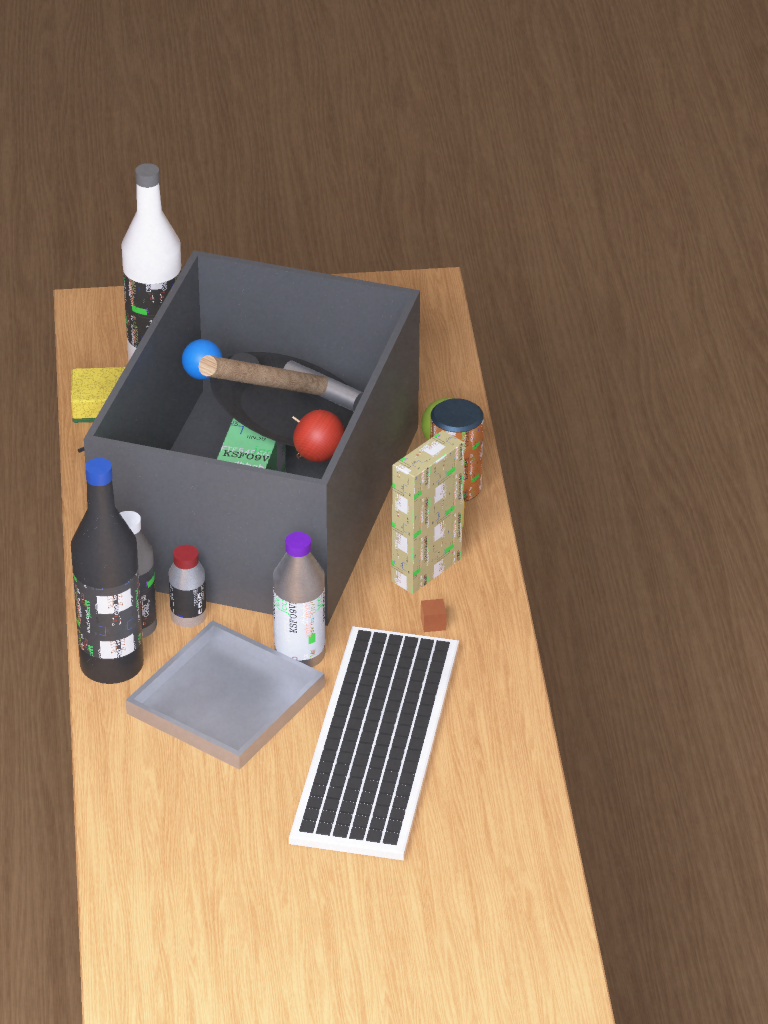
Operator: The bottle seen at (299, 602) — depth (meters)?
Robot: 3.74 m.
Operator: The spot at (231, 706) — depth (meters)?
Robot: 3.76 m.
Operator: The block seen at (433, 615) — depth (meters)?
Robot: 3.85 m.
